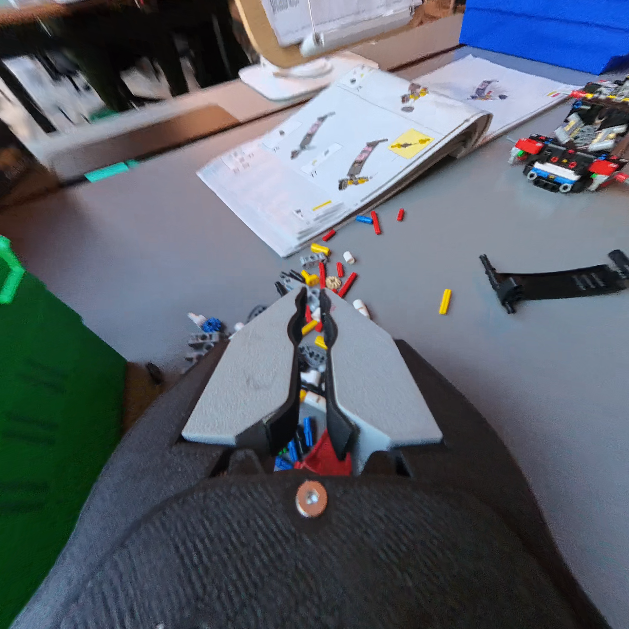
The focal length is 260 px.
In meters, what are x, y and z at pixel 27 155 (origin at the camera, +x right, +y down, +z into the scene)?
(-0.375, -0.208, 0.345)

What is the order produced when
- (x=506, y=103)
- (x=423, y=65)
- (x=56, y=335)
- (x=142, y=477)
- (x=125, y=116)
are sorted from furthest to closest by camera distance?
(x=423, y=65) → (x=125, y=116) → (x=506, y=103) → (x=56, y=335) → (x=142, y=477)

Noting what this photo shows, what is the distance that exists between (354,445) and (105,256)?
294 millimetres

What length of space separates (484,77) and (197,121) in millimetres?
461

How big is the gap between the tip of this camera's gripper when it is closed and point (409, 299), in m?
0.095

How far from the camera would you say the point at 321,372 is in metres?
0.175

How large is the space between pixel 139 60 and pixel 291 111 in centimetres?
196.2

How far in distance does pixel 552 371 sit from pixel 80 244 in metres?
0.416

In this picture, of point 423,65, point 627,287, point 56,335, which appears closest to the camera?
point 56,335

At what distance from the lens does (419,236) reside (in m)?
0.247

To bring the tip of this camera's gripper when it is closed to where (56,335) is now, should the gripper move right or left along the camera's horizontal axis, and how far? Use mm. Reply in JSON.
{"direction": "left", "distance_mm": 126}

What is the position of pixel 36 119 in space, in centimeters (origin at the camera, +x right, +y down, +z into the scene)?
(-133.6, -93.9, 126.8)

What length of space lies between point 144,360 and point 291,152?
0.282m

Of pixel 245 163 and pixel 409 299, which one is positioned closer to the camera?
pixel 409 299

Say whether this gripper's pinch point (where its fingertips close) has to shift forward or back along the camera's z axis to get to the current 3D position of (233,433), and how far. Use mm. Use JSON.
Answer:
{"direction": "back", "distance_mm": 88}

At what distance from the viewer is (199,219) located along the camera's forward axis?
0.277 meters

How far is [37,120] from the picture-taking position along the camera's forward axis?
127.3 centimetres

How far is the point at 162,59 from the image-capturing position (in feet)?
5.261

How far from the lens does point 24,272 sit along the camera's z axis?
118 mm

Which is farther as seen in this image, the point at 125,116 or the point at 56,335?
the point at 125,116

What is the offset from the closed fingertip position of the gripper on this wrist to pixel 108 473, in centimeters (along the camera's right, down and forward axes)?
(-4.4, 4.9, -9.5)

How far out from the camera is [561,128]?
10.38 inches

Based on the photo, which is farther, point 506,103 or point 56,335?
point 506,103

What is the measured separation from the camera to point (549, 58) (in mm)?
444

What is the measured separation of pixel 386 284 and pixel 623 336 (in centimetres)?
16.4

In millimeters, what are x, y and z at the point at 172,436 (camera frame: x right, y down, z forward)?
(-35, 30, 64)

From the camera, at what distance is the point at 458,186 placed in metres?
0.283
